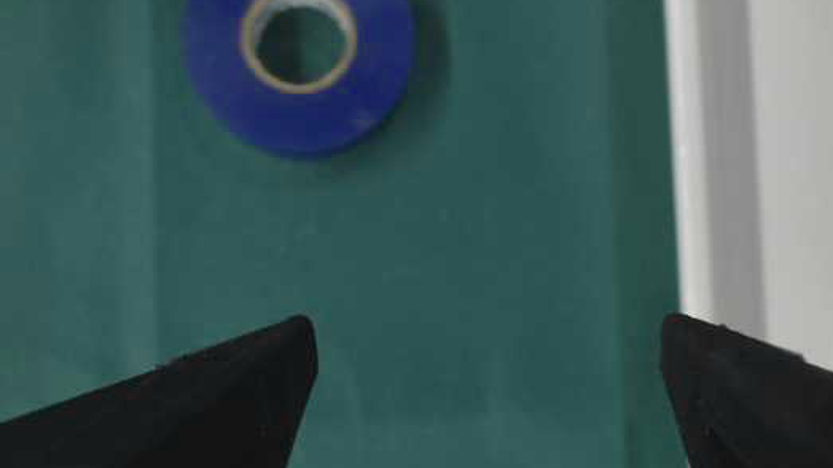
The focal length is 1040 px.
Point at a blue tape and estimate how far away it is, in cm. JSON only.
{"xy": [324, 121], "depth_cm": 33.6}
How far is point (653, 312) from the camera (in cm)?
36.5
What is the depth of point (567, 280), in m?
0.362
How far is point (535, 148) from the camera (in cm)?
36.2
